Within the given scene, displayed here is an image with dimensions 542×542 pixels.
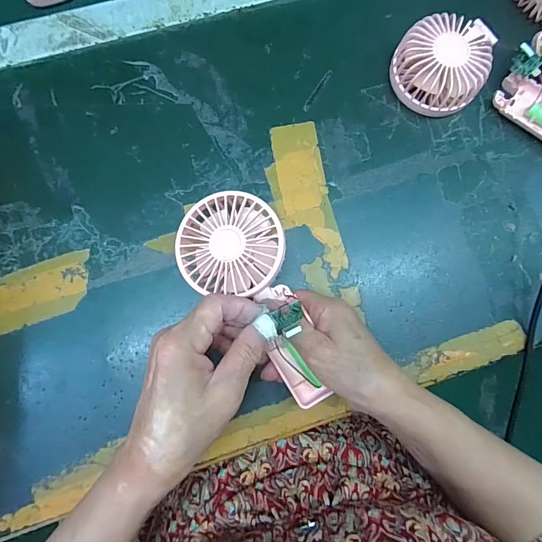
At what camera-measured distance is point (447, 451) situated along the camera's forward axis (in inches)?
10.47

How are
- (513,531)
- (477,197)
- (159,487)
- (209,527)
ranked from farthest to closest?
(477,197) → (209,527) → (513,531) → (159,487)

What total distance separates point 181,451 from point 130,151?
0.264 meters

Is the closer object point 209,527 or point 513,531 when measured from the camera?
point 513,531

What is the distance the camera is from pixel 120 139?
1.189ft

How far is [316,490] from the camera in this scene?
0.301 m

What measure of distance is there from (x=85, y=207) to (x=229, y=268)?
15.6 centimetres

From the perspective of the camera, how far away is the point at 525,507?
0.874 ft

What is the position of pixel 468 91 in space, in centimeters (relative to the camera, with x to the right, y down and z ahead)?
(18.1, -16.4, 33.0)

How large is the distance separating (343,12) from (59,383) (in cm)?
44.2

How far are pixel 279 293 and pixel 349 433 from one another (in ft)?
0.514

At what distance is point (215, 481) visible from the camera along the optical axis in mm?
343

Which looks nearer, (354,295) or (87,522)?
(87,522)

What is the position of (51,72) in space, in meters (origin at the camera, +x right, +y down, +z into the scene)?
(-0.208, -0.190, 0.366)

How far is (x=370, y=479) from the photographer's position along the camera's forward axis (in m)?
0.323

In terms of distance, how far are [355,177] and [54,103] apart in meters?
0.292

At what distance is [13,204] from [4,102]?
99 mm

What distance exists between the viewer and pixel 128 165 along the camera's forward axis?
35.8 centimetres

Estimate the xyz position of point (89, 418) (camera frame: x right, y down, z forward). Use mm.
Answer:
(-151, 122, 339)

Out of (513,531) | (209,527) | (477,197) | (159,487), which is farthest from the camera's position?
(477,197)

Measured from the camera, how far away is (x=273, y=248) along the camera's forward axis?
0.300m

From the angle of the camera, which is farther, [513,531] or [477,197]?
[477,197]

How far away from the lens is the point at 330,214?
354 millimetres
